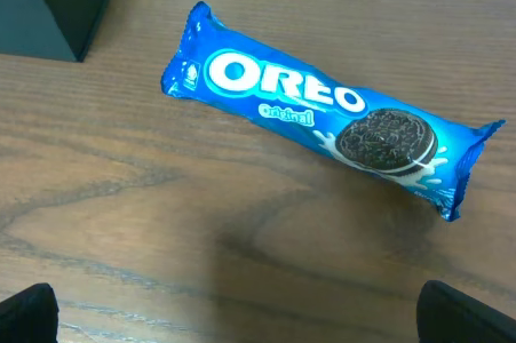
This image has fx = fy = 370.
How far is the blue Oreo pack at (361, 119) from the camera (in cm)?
19.9
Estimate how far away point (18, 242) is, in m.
0.20
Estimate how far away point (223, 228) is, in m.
0.21
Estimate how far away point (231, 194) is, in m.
0.22
